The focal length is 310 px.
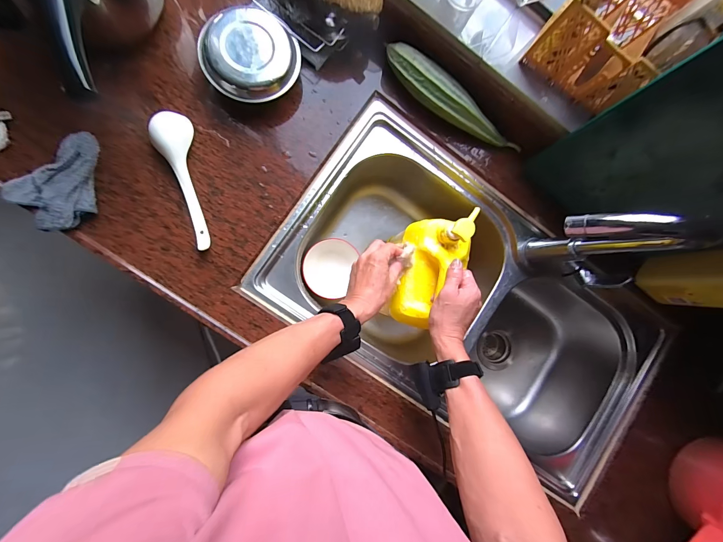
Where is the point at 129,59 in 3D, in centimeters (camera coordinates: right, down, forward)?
(-37.3, -33.9, 50.1)

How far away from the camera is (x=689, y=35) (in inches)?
15.89

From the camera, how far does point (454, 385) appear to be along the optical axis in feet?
1.357

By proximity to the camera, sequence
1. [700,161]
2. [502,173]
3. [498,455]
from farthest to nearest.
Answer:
[502,173]
[700,161]
[498,455]

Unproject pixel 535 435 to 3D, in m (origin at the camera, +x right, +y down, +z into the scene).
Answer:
(0.388, 0.369, 0.702)

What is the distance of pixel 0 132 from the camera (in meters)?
0.469

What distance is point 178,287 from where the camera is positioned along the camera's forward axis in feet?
1.658

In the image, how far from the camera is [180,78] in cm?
51.9

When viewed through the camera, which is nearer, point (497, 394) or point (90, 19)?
point (90, 19)

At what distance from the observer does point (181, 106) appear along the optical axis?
51.7cm

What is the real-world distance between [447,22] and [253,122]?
1.307 ft

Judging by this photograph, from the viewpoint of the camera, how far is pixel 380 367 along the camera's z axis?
0.567 m

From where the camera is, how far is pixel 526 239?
23.78 inches

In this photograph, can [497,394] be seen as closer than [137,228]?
No

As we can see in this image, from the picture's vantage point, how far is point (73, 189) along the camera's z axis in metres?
0.467

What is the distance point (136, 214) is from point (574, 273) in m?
0.740

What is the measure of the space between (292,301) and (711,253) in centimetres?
70.1

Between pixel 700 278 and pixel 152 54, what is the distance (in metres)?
0.980

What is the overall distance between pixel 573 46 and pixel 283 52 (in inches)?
17.02

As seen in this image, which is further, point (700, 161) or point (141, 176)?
point (141, 176)

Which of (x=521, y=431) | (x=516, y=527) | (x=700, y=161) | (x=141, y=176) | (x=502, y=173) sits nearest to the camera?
(x=516, y=527)

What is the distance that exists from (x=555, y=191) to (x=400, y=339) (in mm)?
414

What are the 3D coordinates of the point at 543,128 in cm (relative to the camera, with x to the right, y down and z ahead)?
(30.7, -24.0, 53.1)
